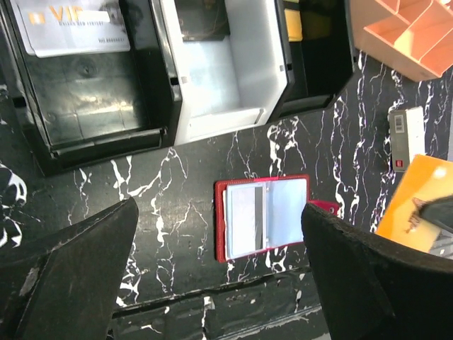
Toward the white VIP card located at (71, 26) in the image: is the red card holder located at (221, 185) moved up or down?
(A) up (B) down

A

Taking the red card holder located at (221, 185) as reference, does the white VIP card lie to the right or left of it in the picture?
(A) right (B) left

B

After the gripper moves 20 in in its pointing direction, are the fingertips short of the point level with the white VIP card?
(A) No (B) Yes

A

